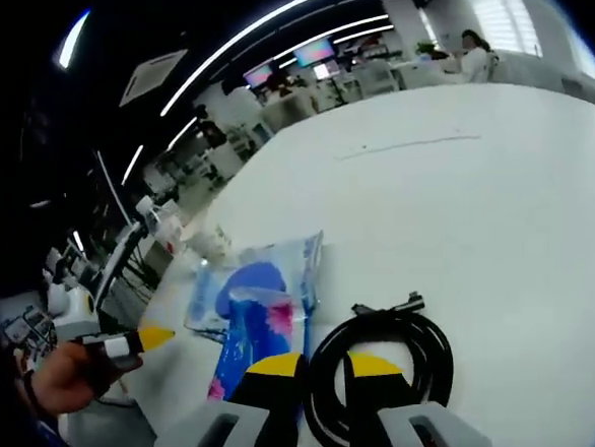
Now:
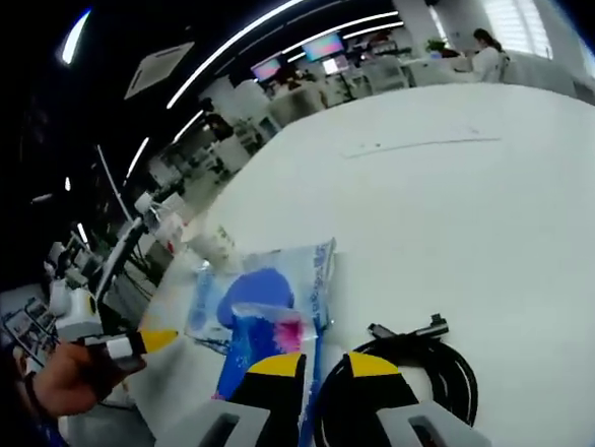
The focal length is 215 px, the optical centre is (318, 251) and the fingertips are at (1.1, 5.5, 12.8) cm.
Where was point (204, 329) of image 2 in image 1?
[203, 320]
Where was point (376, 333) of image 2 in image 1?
[358, 311]
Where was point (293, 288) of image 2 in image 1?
[286, 277]
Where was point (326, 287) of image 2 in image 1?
[314, 274]
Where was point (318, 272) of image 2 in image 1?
[307, 262]
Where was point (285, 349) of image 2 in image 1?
[278, 331]
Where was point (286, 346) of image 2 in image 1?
[279, 328]
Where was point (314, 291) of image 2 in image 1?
[303, 278]
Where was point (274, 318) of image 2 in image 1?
[267, 302]
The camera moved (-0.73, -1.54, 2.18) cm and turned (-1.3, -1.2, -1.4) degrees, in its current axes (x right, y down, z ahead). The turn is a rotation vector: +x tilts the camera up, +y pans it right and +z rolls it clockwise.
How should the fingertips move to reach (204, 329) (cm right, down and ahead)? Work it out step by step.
Match in image 1: (203, 320)
Lens distortion: too large to triangulate
Depth by eye ≈ 23.6 cm
Right of the camera ≈ -14.8 cm
Down from the camera ≈ 10.2 cm
Offset = (right, down, depth) - fingertips = (-14.8, 10.2, 23.6) - (1.1, 5.5, 12.8) = (-15.9, 4.7, 10.8) cm
If I closed now, would that point be between the fingertips? no
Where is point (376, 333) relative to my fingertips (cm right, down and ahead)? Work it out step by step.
Match in image 1: (358, 311)
Lens distortion: too large to triangulate
Depth by eye ≈ 15.5 cm
Right of the camera ≈ 4.5 cm
Down from the camera ≈ 6.5 cm
Offset = (right, down, depth) - fingertips = (4.5, 6.5, 15.5) - (1.1, 5.5, 12.8) = (3.4, 1.0, 2.7) cm
If I closed now, would that point be between the fingertips? no
